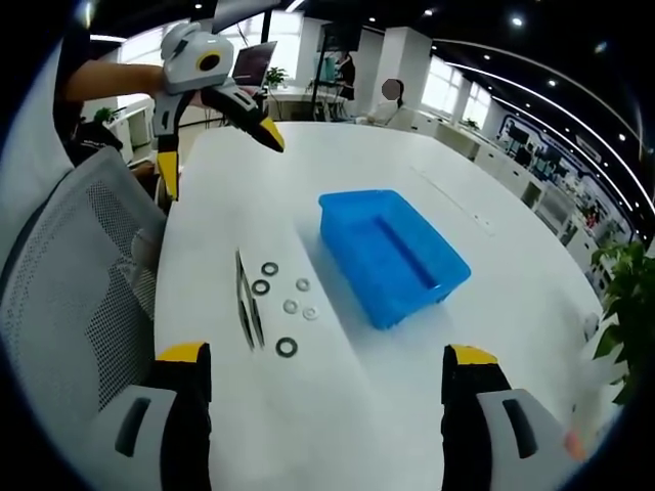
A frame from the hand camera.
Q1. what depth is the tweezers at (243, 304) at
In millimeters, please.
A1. around 199 mm

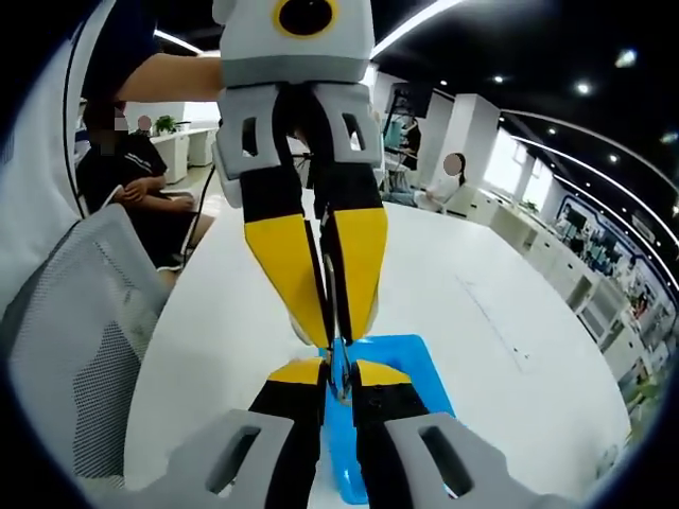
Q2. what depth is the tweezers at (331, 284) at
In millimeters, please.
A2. around 81 mm

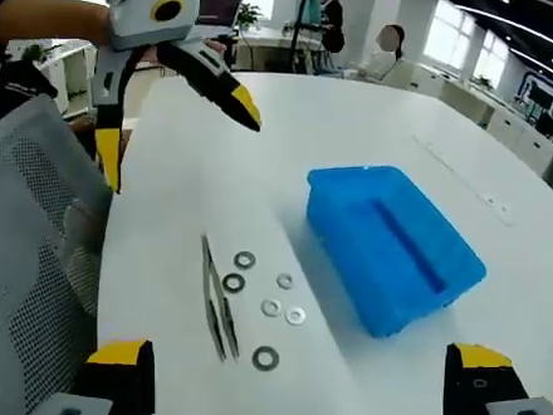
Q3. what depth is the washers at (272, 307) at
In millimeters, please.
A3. around 204 mm

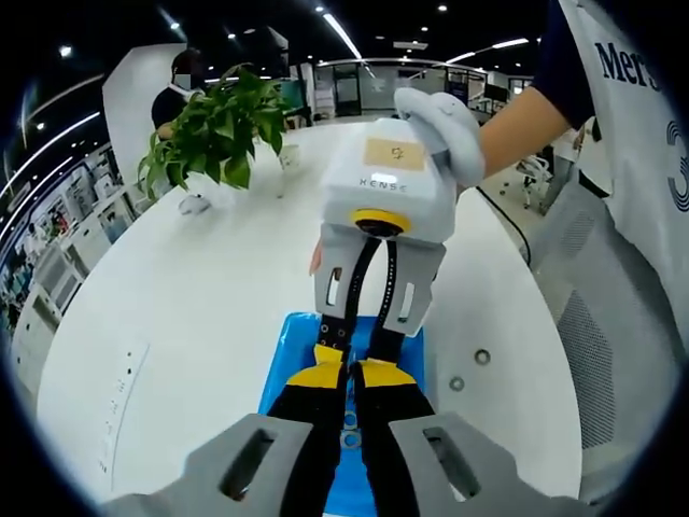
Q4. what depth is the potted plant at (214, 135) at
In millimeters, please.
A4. around 343 mm

